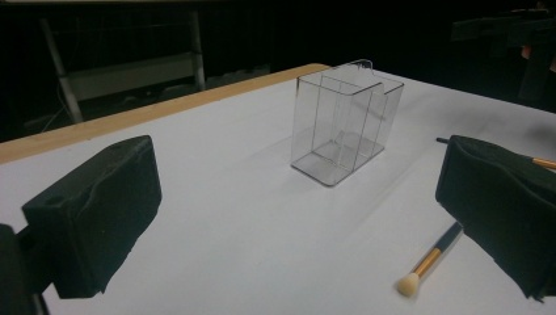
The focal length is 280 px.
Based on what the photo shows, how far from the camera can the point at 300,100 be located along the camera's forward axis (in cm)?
27.5

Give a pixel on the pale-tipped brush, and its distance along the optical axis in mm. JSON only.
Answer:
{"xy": [428, 257], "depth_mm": 218}

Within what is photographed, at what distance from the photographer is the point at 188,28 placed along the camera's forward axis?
183.8cm

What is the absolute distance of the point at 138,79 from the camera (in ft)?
5.656

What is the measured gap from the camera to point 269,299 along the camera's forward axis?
18.9 cm

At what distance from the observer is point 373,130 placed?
308mm

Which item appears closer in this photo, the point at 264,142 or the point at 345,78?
the point at 345,78

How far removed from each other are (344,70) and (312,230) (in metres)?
0.190

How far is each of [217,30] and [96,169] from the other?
241.3 cm

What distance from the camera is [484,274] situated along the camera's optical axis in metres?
0.212

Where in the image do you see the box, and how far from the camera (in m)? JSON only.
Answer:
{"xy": [344, 121], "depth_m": 0.256}

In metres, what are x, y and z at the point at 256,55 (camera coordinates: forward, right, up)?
(2.580, -0.183, 0.918)

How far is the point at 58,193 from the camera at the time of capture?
0.182 ft

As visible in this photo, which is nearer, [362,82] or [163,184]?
[163,184]

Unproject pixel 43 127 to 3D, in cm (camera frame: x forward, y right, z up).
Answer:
(168.8, -139.5, 17.3)

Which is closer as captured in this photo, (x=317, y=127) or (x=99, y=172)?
(x=99, y=172)

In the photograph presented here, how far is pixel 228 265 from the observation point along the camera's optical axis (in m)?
0.210

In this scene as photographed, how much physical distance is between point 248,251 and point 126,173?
168mm

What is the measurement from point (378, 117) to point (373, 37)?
0.847 metres
